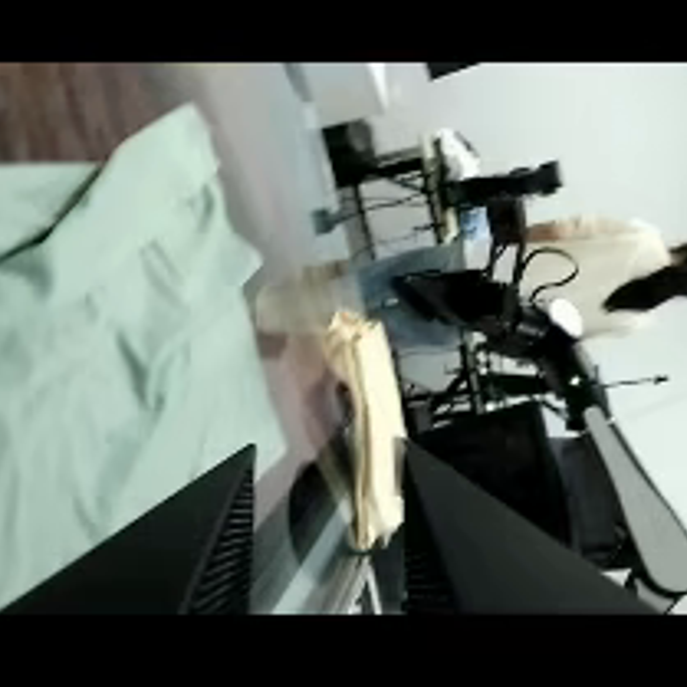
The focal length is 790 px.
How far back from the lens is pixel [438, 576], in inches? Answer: 5.5in
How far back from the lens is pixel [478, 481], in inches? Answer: 77.2in
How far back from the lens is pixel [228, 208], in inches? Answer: 33.6in
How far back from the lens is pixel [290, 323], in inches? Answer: 39.0in
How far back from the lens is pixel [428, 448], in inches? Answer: 79.8in
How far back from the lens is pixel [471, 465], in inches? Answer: 77.8in
